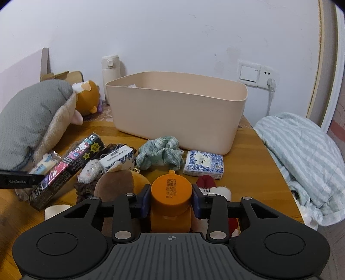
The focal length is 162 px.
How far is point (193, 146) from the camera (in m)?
0.302
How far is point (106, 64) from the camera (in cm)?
45.3
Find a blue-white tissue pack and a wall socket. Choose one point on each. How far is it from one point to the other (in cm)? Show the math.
Blue-white tissue pack: pixel (204, 165), depth ~ 26.2 cm
Wall socket: pixel (259, 73), depth ~ 49.0 cm
Gap across the image ~ 41.8 cm
Depth gap = 49.0 - 26.2 = 22.8 cm
Straight-line distance = sqrt(gap across the image**2 + depth gap**2) = sqrt(41.8**2 + 22.8**2) = 47.6 cm
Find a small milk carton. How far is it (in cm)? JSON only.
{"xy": [118, 158], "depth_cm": 19.8}
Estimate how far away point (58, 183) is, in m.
0.197
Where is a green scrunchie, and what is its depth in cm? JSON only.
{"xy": [160, 156], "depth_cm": 23.9}
